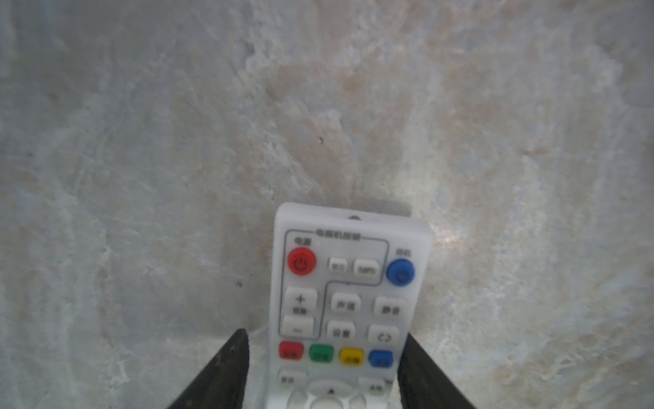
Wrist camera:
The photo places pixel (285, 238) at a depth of seven centimetres.
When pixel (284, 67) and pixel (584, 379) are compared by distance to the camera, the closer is pixel (284, 67).
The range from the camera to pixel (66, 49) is seven centimetres.
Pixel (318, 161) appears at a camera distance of eight centimetres.
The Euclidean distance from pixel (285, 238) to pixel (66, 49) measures eight centimetres.
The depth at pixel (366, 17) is six centimetres.
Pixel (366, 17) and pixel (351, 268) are seven centimetres apart.
